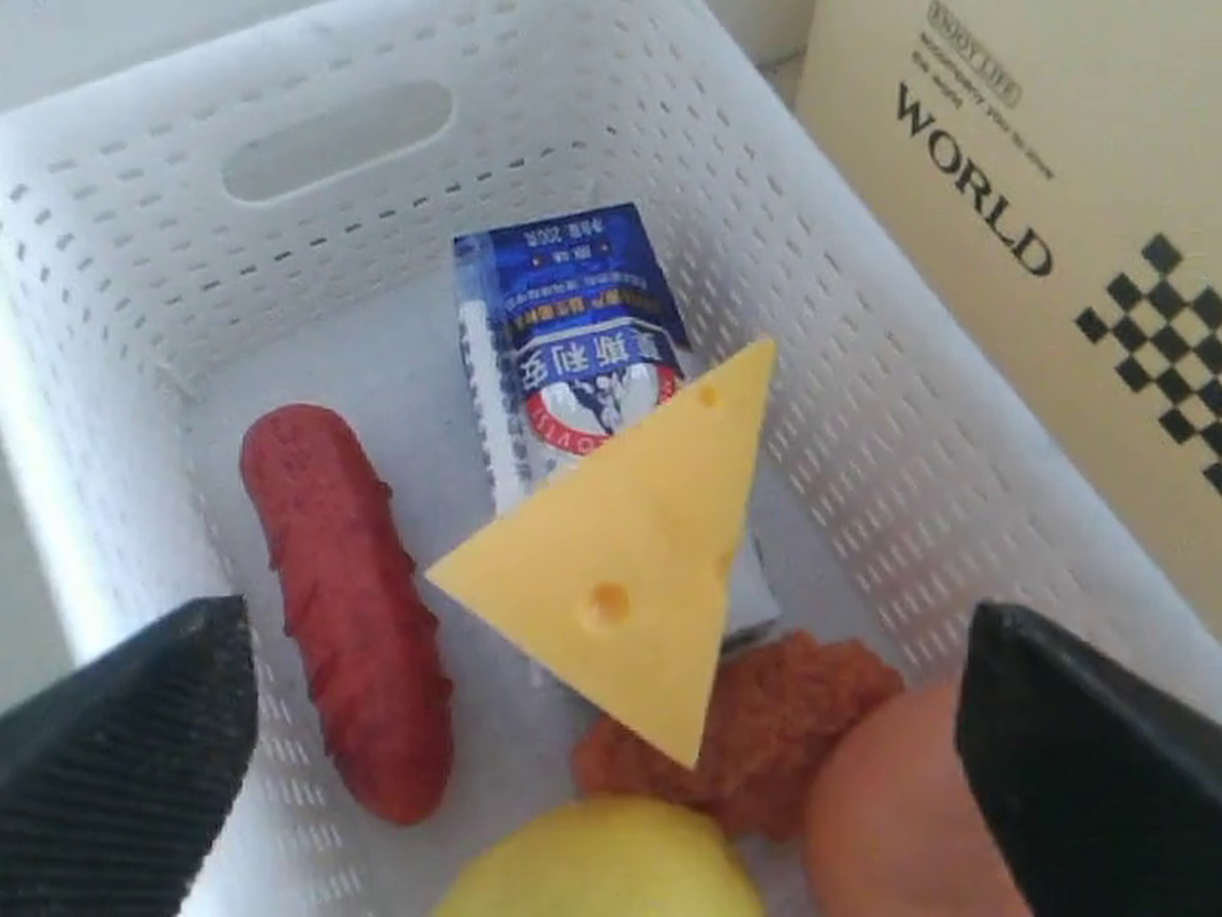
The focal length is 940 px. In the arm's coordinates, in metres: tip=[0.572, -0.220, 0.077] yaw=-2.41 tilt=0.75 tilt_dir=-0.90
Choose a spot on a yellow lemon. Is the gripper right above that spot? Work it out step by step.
Yellow lemon: pixel (613, 854)
Going straight down, the gripper lands at: (608, 689)
Gap right in the picture ≈ 0.002 m
Gap up in the picture ≈ -0.023 m
Picture right, in the arm's axes = (cos(yaw), sin(yaw)) = (cos(-2.41), sin(-2.41)) = (-0.744, -0.668)
Picture up, in the arm's axes = (-sin(yaw), cos(yaw)) = (0.668, -0.744)
Move = gap right * picture right + gap up * picture up = 0.002 * (-0.744, -0.668) + (-0.023) * (0.668, -0.744) = (-0.017, 0.016) m
Target = tip + move = (0.572, -0.220) + (-0.017, 0.016) = (0.555, -0.204) m
Length of the move = sqrt((-0.017)^2 + 0.016^2) = 0.023 m
Lined up (within 0.02 m)? 0.023 >= 0.02, so no
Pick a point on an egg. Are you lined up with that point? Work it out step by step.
Egg: pixel (902, 845)
Going straight down, the gripper lands at: (608, 689)
Gap right in the picture ≈ 0.051 m
Gap up in the picture ≈ -0.021 m
Picture right, in the arm's axes = (cos(yaw), sin(yaw)) = (cos(-2.41), sin(-2.41)) = (-0.744, -0.668)
Picture up, in the arm's axes = (-sin(yaw), cos(yaw)) = (0.668, -0.744)
Move = gap right * picture right + gap up * picture up = 0.051 * (-0.744, -0.668) + (-0.021) * (0.668, -0.744) = (-0.052, -0.018) m
Target = tip + move = (0.572, -0.220) + (-0.052, -0.018) = (0.520, -0.238) m
Length of the move = sqrt((-0.052)^2 + (-0.018)^2) = 0.055 m
Lined up (within 0.02 m)? 0.055 >= 0.02, so no
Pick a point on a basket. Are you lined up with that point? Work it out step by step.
Basket: pixel (231, 214)
Going straight down, the gripper lands at: (608, 689)
Gap right in the picture ≈ -0.082 m
Gap up in the picture ≈ 0.105 m
Picture right, in the arm's axes = (cos(yaw), sin(yaw)) = (cos(-2.41), sin(-2.41)) = (-0.744, -0.668)
Picture up, in the arm's axes = (-sin(yaw), cos(yaw)) = (0.668, -0.744)
Move = gap right * picture right + gap up * picture up = -0.082 * (-0.744, -0.668) + 0.105 * (0.668, -0.744) = (0.131, -0.023) m
Target = tip + move = (0.572, -0.220) + (0.131, -0.023) = (0.703, -0.243) m
Length of the move = sqrt(0.131^2 + (-0.023)^2) = 0.133 m
Lined up (within 0.02 m)? 0.133 >= 0.02, so no
